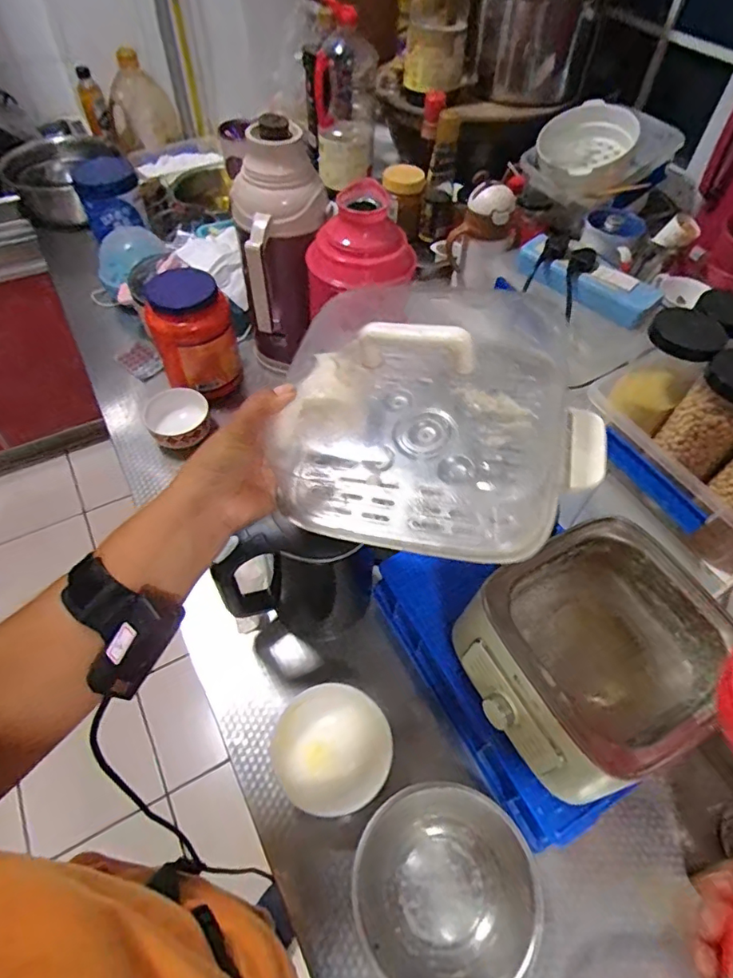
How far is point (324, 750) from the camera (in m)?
0.577
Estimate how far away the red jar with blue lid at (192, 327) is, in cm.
93.4
